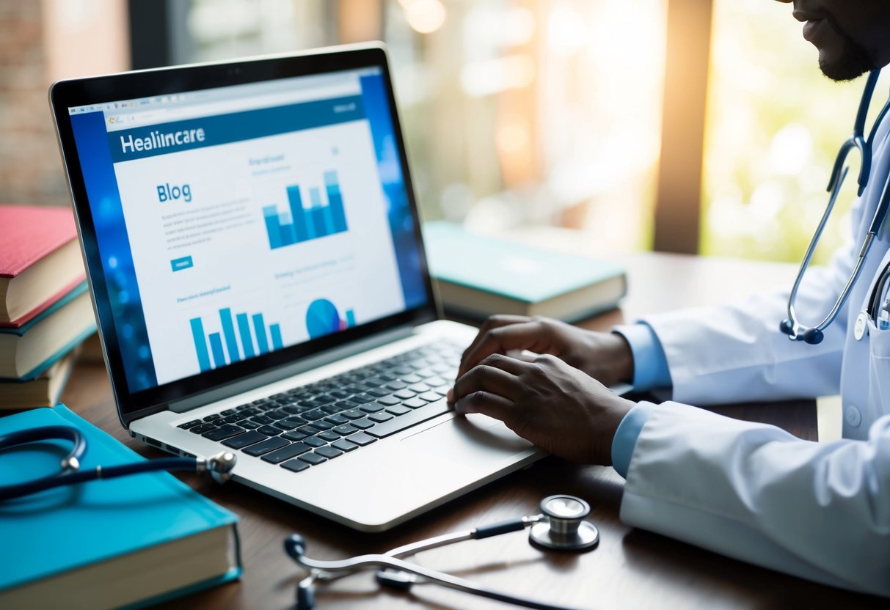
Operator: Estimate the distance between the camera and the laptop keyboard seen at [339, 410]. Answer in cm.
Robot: 101.5
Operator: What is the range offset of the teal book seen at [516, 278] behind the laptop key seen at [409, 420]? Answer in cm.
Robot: 29.7
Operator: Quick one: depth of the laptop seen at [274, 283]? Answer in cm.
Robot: 108.2
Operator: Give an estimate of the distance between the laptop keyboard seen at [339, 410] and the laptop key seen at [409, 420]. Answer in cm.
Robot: 5.6
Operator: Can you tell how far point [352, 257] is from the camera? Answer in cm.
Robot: 114.4
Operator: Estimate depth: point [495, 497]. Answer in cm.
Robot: 92.5
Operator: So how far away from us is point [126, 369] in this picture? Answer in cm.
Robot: 98.6
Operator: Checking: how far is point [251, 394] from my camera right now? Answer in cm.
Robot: 105.8
